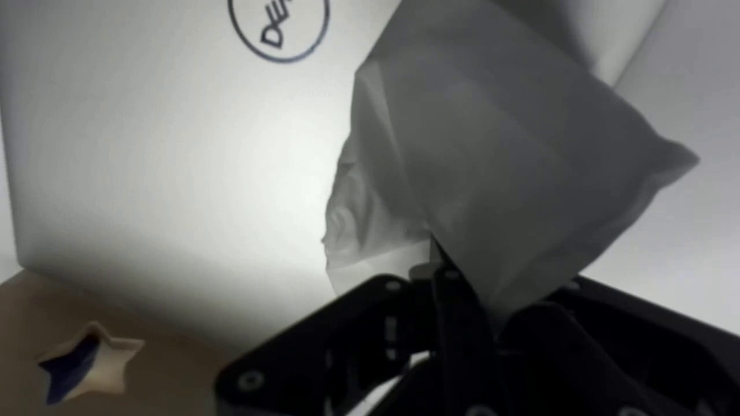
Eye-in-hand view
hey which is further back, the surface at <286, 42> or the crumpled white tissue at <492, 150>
Probably the surface at <286, 42>.
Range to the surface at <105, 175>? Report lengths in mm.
The surface at <105, 175> sits about 202 mm away.
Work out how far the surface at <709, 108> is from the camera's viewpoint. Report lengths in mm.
Looks like 153 mm.
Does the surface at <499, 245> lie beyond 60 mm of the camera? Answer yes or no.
yes
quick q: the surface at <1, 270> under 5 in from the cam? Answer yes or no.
no
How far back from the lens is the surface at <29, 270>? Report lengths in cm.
24.3 cm, roughly.
